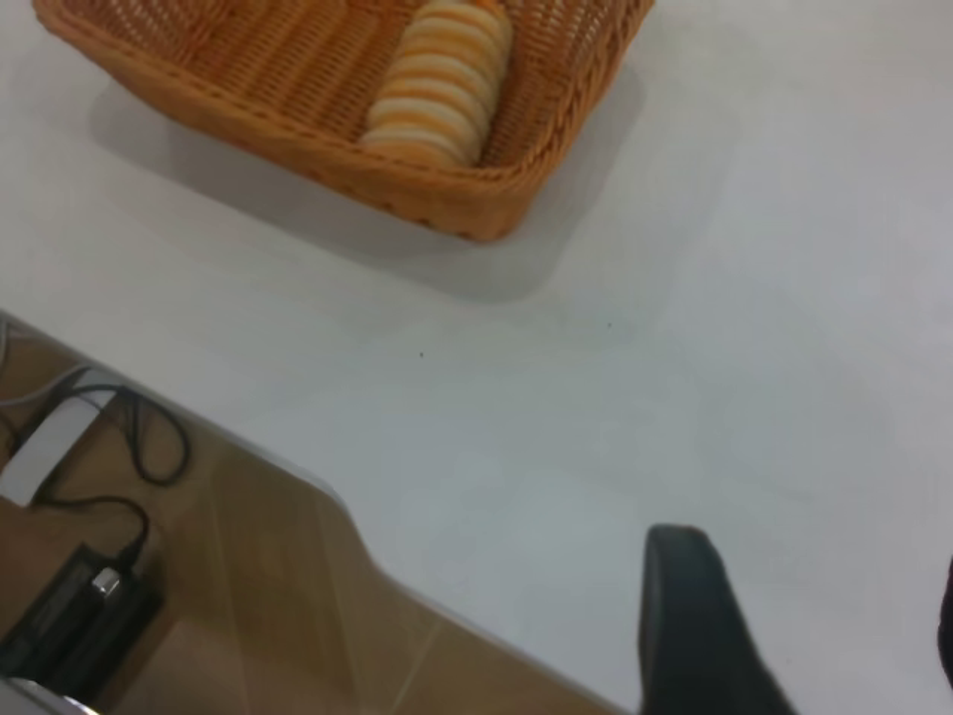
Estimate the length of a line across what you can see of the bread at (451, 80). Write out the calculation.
Physical span ≈ 6.0 cm
Opposite edges: (392, 64), (498, 93)
Span in the image = √((498 - 392)² + (93 - 64)²) = 110 px
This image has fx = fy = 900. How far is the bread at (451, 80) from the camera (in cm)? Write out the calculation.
Distance from the camera = focal length · physical span / span in the image = 900 · 6.0 / 110 = 49.1 cm
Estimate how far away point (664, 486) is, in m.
0.449
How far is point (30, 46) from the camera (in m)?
0.580
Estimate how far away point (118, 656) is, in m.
1.218
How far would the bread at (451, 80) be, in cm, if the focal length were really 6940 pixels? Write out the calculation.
Distance from the camera = focal length · physical span / span in the image = 6940 · 6.0 / 110 = 378.5 cm
